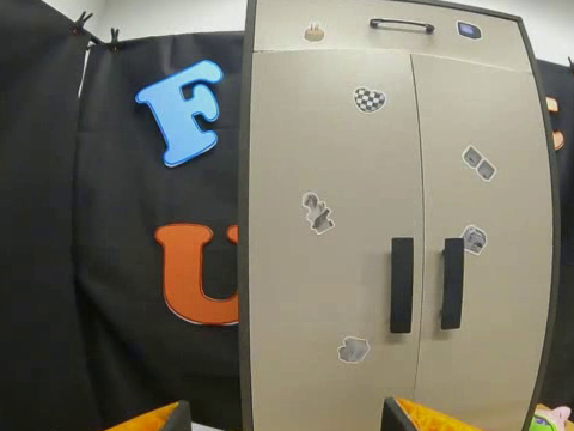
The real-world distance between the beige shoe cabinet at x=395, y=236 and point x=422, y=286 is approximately 9 centimetres.
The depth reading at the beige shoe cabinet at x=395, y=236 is 49 centimetres.
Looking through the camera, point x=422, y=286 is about 48 centimetres away.
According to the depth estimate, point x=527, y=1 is 136 centimetres from the camera.
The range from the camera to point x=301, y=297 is 50 centimetres.
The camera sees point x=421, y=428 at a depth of 11 centimetres.
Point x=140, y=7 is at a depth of 140 centimetres.
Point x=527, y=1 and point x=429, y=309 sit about 194 centimetres from each other.
